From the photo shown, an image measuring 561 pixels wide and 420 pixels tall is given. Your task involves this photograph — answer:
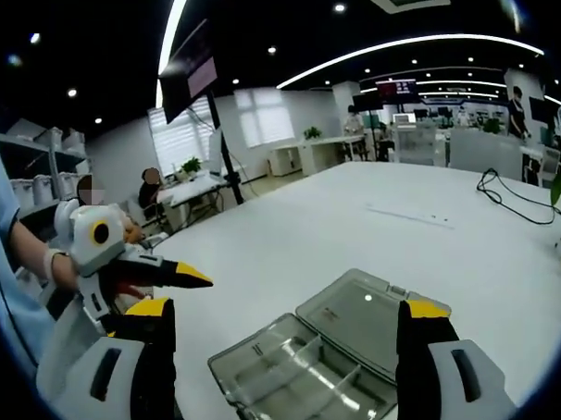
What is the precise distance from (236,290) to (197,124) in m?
4.82

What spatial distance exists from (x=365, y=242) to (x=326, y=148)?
12.601 ft

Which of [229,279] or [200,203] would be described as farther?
[200,203]

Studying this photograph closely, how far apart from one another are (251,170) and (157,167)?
7.842 ft

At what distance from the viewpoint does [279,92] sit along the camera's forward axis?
4.91m

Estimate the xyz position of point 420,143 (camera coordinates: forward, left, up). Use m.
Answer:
(1.440, -1.330, 0.645)

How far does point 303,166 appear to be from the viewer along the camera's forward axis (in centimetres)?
407.0

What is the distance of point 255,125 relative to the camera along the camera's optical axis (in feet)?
15.74

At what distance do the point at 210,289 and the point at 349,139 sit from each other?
3.62 m

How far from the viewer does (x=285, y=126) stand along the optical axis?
5.22m

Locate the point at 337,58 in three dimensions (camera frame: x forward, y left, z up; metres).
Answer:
(3.193, -1.202, 3.318)

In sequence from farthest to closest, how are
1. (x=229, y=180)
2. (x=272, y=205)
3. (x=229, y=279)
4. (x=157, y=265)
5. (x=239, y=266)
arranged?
(x=229, y=180)
(x=272, y=205)
(x=239, y=266)
(x=229, y=279)
(x=157, y=265)

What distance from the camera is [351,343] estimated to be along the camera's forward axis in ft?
0.52

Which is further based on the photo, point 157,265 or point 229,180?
point 229,180

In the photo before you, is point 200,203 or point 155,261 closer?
point 155,261

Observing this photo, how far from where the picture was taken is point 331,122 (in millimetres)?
5870

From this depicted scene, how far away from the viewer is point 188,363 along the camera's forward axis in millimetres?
185

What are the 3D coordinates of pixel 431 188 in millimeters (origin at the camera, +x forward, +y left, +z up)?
(521, -517, 79)

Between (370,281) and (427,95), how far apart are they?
6.66m

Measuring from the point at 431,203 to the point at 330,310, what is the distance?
17.54 inches

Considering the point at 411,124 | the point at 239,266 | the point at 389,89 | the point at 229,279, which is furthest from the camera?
the point at 389,89

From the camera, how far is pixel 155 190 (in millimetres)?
2957

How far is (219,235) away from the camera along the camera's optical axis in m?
0.57
